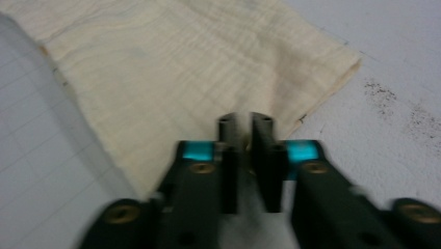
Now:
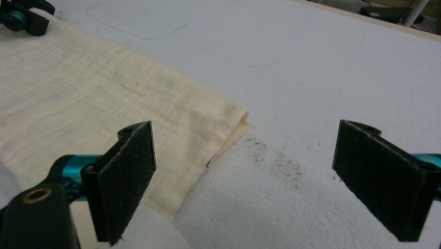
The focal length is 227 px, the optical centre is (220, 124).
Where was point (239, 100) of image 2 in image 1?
[355, 34]
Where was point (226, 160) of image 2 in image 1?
[340, 107]
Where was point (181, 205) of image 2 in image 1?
hidden
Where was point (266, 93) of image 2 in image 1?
[393, 29]
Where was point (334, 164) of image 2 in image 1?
out of view
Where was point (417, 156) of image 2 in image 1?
on the gripper
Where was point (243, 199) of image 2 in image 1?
[367, 159]
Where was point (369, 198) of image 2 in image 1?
on the gripper
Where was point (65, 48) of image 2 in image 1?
out of view
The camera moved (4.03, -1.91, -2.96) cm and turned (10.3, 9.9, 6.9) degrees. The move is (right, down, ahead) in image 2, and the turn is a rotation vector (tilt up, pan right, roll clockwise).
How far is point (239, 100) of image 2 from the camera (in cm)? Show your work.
Match in image 1: (355, 34)
Lens distortion: small
Without the rotation = (355, 34) rotated by (-10.3, -9.9, -6.9) degrees = (293, 72)
Shift in x = 293 − 239 = 54 px
Pixels from centre = 293 − 220 = 73 px
Depth = (focal length × move right − pixels from centre × move ahead) / shift = (227 × 4.03 − 73 × (-2.96)) / 54 = (914.81 − (-216.08)) / 54 = 1130.89 / 54 = 20.9 cm
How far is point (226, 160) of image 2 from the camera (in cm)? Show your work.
Match in image 1: (340, 107)
Lens distortion: small
Without the rotation = (340, 107) rotated by (-10.3, -9.9, -6.9) degrees = (293, 137)
Shift in x = 293 − 226 = 67 px
Pixels from centre = 293 − 220 = 73 px
Depth = (focal length × move right − pixels from centre × move ahead) / shift = (227 × 4.03 − 73 × (-2.96)) / 67 = (914.81 − (-216.08)) / 67 = 1130.89 / 67 = 16.9 cm
